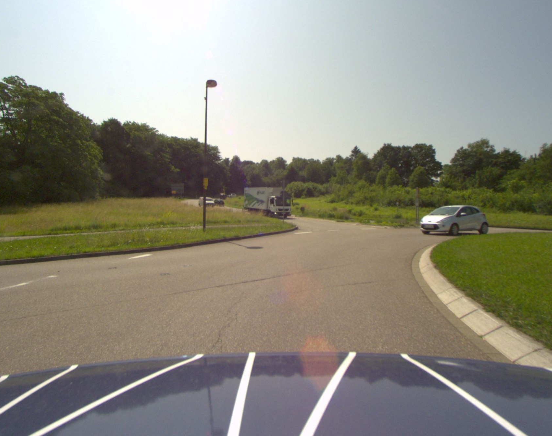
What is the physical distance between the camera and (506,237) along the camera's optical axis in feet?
43.0

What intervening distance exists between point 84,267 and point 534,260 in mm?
11581

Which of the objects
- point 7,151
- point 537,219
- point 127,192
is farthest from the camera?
point 127,192

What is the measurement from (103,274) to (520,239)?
561 inches

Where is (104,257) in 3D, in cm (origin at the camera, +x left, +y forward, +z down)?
(565, 933, 130)

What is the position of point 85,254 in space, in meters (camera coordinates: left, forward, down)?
(5.93, 8.77, 1.14)

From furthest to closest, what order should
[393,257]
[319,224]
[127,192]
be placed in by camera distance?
1. [127,192]
2. [319,224]
3. [393,257]

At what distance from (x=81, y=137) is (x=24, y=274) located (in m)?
57.2

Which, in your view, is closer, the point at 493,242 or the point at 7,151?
the point at 493,242

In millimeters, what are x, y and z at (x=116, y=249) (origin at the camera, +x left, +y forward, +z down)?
(5693, 10095, 1094)

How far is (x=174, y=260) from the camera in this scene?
8.81 m

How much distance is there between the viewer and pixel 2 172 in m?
39.9

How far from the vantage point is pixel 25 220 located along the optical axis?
75.8ft

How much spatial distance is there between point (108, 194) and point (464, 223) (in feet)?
238

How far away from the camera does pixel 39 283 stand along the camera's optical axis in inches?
245

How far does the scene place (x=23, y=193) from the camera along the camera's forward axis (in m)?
39.3

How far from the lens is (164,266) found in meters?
8.00

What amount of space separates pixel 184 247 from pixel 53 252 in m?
4.47

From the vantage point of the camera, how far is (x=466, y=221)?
15321 mm

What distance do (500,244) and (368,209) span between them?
31893 mm

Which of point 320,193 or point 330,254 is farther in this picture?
point 320,193

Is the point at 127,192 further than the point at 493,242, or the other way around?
the point at 127,192

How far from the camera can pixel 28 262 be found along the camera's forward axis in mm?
7887
